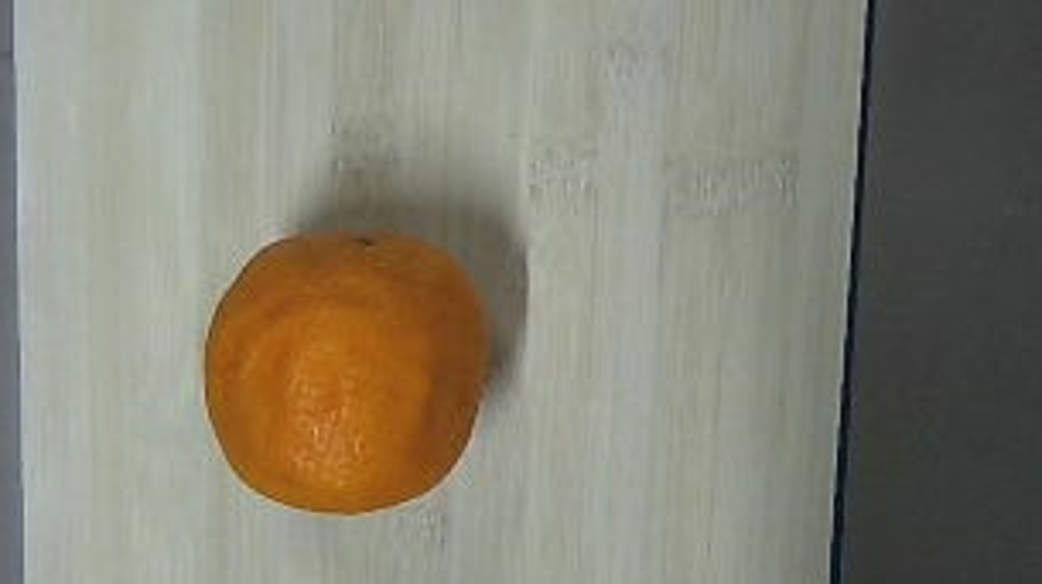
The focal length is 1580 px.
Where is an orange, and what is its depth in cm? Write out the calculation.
Location: (350, 339)
Edge pixels: (206, 373), (486, 373)
Apparent size = 486 - 206 = 280 px
True size ≈ 7.3 cm
Distance = focal length · true size / apparent size = 1580 · 7.3 / 280 = 41.2 cm
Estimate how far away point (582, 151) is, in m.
0.458
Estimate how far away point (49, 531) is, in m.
0.481
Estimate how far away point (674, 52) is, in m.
0.453
